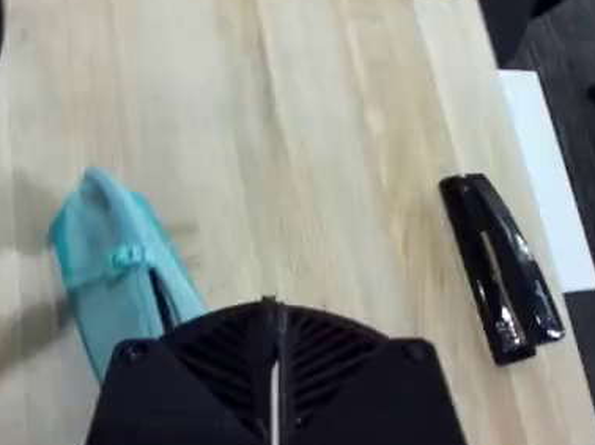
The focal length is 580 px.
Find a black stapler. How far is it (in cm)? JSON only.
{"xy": [523, 326], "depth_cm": 50.1}
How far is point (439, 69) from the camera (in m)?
0.607
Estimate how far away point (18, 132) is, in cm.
45.0
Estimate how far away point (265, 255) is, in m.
0.486
